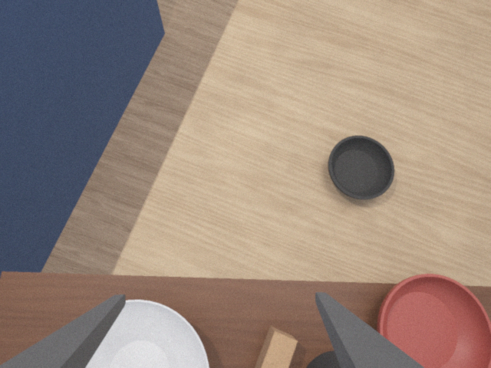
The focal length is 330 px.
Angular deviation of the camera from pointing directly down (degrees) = 15
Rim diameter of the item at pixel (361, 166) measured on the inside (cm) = 6.2
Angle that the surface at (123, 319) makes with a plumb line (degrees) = 50
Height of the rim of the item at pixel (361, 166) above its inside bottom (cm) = 1.4
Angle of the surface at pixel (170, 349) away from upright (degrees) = 56
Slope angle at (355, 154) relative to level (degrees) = 0
